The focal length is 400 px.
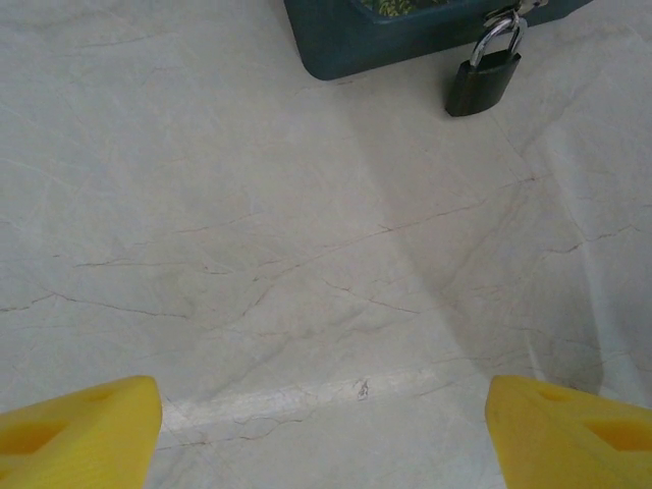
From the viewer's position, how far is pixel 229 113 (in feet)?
0.63

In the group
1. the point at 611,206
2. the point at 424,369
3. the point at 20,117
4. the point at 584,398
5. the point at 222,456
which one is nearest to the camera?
the point at 584,398

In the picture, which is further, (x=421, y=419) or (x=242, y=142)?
(x=421, y=419)

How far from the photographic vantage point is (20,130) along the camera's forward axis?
17.3 cm

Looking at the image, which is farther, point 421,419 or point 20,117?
point 421,419

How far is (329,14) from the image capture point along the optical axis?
146 mm

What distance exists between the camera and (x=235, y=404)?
0.21 meters

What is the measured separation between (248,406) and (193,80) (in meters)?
0.17

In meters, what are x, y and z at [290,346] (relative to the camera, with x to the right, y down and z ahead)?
(-0.015, 0.053, 0.212)

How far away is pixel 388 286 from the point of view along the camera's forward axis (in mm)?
222

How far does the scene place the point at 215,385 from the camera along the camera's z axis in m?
0.20

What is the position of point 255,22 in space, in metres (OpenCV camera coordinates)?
(-0.031, -0.108, 0.192)

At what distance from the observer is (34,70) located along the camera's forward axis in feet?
0.56

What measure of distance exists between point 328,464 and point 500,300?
13.9cm

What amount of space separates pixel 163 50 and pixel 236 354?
150 mm

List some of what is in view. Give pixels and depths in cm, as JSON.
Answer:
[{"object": "dark blue starry-print tin box", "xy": [336, 41], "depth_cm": 15.8}, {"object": "silver shackle", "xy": [479, 48], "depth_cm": 18.2}]

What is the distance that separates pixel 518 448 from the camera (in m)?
0.08

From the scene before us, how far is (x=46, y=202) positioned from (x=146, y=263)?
0.165ft
